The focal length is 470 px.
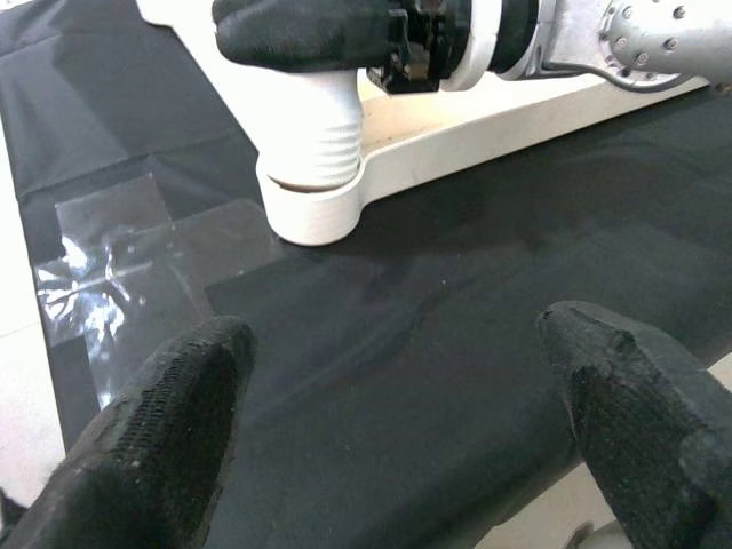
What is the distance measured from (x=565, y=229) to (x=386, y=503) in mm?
200

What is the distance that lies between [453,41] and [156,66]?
294mm

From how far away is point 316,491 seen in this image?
0.198m

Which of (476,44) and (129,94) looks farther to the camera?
(129,94)

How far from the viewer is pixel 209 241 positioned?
0.277 metres

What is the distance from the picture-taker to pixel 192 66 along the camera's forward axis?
0.389 meters

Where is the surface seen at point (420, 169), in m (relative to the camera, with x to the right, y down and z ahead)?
(0.033, -0.069, 0.296)

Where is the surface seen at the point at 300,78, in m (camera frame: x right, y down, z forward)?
(-0.029, -0.085, 0.197)

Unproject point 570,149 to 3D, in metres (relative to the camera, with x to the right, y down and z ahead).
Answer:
(0.151, -0.096, 0.345)

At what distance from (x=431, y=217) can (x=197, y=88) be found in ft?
0.737

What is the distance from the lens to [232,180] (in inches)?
12.21

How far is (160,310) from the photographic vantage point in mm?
246

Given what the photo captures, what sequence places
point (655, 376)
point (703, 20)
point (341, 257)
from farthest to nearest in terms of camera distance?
point (341, 257)
point (703, 20)
point (655, 376)

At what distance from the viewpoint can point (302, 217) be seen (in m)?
0.257

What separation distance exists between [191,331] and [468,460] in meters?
0.163

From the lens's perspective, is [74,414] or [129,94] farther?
[129,94]

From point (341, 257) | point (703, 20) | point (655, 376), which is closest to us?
point (655, 376)

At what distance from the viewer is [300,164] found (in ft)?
0.781

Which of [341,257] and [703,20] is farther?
[341,257]

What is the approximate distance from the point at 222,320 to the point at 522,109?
268 mm

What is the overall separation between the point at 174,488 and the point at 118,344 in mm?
192

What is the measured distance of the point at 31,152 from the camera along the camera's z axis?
1.035 ft

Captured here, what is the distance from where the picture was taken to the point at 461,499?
0.203 m
